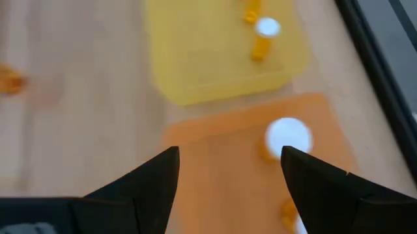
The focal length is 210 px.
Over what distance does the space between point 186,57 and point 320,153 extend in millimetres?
230

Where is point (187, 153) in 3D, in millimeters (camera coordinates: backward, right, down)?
(-278, -28, 46)

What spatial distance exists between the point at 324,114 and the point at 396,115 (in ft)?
0.296

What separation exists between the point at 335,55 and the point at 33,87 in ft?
1.478

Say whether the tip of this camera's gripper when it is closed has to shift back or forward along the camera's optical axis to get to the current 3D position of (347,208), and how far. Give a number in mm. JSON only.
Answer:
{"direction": "back", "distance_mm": 47}

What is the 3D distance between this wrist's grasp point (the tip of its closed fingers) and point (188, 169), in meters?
0.173

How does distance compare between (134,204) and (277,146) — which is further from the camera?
(277,146)

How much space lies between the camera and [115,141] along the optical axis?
28.3 cm

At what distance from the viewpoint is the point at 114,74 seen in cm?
31.0

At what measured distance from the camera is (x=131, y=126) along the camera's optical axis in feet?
0.946

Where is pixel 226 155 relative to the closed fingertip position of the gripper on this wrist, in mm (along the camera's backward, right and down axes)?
(-167, 12, 30)

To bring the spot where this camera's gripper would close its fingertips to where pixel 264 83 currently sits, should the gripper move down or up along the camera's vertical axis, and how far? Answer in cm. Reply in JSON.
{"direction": "up", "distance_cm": 6.2}

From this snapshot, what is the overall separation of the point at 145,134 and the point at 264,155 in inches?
6.34

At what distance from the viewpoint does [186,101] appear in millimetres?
285

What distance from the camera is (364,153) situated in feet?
0.903

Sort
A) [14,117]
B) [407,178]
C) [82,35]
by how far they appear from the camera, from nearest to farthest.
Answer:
[407,178] → [14,117] → [82,35]

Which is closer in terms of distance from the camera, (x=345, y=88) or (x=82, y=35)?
(x=345, y=88)

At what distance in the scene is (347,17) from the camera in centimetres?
32.8

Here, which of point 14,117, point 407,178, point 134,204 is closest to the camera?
point 134,204

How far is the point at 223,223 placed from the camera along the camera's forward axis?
0.253 meters

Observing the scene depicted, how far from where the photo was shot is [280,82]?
0.917 feet

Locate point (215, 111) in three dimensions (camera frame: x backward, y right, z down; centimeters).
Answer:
(-29.3, 0.9, -0.9)

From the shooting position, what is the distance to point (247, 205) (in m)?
0.259

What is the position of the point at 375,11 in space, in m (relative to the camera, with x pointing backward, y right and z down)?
(-0.346, 0.275, -0.177)

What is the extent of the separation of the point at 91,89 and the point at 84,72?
0.103 ft

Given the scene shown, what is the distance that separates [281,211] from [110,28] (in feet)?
1.190
